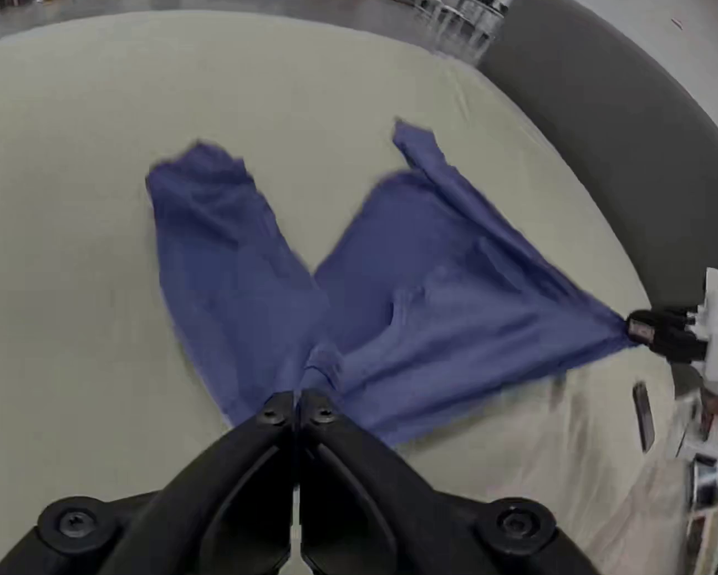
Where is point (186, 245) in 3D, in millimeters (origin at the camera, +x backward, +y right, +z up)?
(-289, -176, 42)

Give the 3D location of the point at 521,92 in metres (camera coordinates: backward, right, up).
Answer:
(-1.014, 0.693, 0.736)

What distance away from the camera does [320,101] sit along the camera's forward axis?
0.508m

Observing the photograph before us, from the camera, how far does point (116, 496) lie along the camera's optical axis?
16.8 cm

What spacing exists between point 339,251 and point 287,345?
0.588 ft

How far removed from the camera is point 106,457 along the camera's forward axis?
0.178 meters

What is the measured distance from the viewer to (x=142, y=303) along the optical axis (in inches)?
9.71

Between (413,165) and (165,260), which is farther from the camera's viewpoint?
(413,165)

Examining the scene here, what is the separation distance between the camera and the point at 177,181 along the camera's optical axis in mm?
310

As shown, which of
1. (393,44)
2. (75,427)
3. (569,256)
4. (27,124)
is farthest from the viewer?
(393,44)

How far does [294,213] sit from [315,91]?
0.327 metres

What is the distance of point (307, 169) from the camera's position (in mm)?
409

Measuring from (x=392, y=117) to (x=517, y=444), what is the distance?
589mm

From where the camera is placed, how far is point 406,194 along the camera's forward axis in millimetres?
459

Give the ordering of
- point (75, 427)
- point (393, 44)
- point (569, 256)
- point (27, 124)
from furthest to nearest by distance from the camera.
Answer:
point (393, 44) → point (569, 256) → point (27, 124) → point (75, 427)

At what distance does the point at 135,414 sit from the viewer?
0.206 metres

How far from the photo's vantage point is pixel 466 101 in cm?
80.4

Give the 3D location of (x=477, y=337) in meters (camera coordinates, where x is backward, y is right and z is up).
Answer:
(-0.277, 0.108, -0.046)

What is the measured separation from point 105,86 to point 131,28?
339mm

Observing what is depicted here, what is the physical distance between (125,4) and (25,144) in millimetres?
2962

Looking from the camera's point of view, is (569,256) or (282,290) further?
(569,256)

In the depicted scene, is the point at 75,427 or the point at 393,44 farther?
the point at 393,44

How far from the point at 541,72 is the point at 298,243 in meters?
1.223
